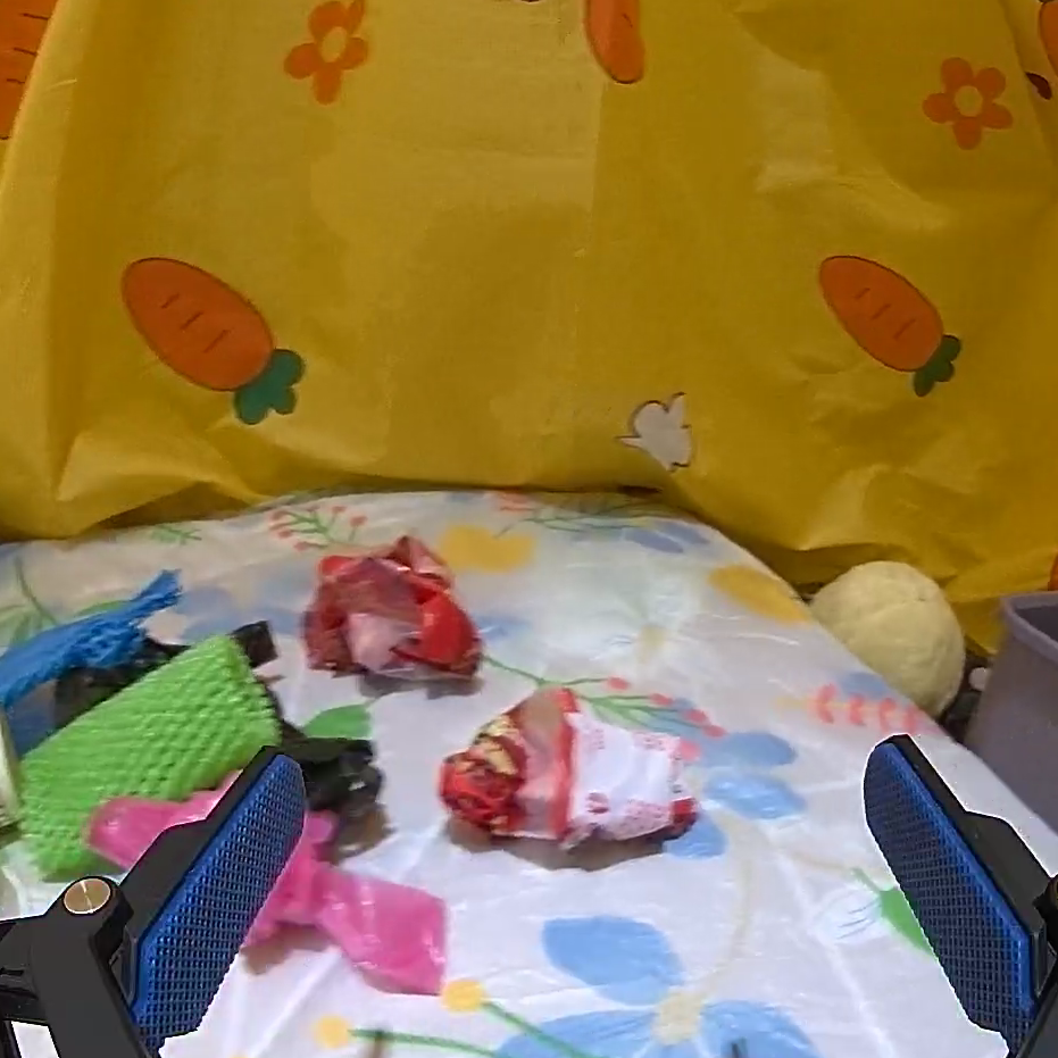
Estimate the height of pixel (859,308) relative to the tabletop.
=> Its height is 18.5 cm.
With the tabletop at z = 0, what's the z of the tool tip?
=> The tips are 11.9 cm up.
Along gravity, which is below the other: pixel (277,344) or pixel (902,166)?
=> It's pixel (277,344).
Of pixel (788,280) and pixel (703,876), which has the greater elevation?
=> Pixel (788,280) is higher.
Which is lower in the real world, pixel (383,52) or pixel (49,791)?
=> It's pixel (49,791).
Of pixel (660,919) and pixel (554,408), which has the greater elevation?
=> It's pixel (554,408).
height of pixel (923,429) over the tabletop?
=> It's 8.6 cm up.
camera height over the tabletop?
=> It's 20.9 cm up.
